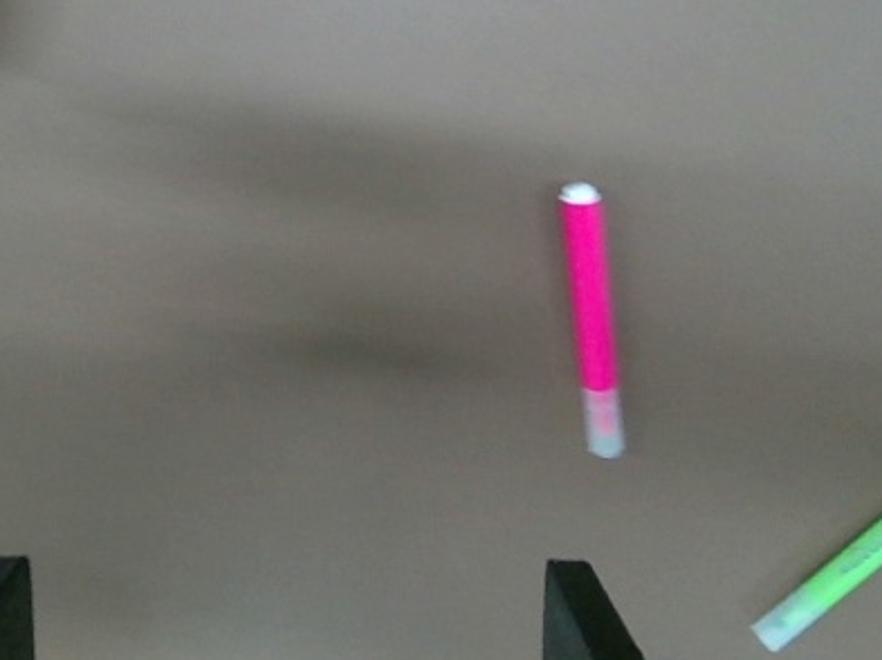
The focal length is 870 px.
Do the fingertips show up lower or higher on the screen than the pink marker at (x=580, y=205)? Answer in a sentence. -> The fingertips are lower in the image.
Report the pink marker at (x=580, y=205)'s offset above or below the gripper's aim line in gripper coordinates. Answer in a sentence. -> The TCP, moving up or down in the tool frame to center on the pink marker at (x=580, y=205), needs to go 63mm up.
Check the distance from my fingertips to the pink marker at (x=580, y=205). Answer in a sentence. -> The distance separating the pink marker from the fingertips is 252mm.
